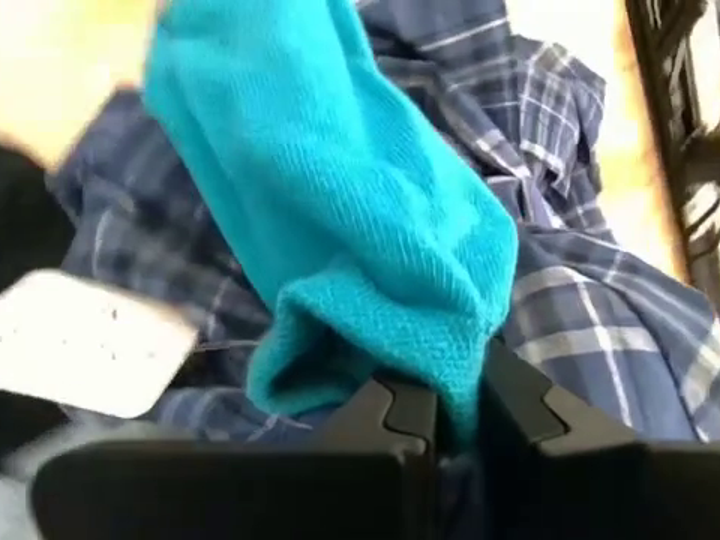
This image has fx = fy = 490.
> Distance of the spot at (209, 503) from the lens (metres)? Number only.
0.037
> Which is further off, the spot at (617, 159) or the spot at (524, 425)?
spot at (617, 159)
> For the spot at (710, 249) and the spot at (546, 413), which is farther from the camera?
spot at (710, 249)
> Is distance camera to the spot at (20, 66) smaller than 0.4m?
Yep.
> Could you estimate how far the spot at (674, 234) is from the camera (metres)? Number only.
0.557
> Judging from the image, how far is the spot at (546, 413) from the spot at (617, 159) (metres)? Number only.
0.495
